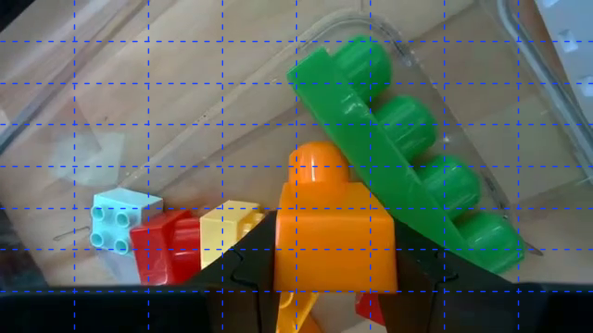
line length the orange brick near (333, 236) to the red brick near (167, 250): 10.8 centimeters
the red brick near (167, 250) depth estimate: 15.0 centimeters
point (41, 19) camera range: 18.4 centimeters
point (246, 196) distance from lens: 17.2 centimeters
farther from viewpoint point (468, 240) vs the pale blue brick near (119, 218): the pale blue brick near (119, 218)
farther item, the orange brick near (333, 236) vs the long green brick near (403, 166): the long green brick
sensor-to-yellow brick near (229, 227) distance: 13.4 centimeters
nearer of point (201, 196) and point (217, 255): point (217, 255)
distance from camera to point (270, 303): 7.7 centimeters
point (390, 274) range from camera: 7.7 centimeters
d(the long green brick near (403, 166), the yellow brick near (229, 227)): 7.9 centimeters
